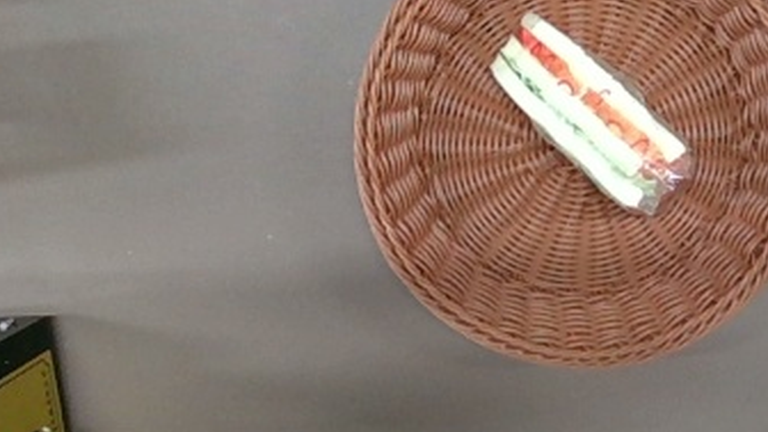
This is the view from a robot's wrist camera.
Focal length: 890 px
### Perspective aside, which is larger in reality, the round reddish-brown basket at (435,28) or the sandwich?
the round reddish-brown basket

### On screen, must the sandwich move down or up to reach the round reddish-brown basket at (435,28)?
up

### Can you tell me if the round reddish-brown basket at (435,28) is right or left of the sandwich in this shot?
left

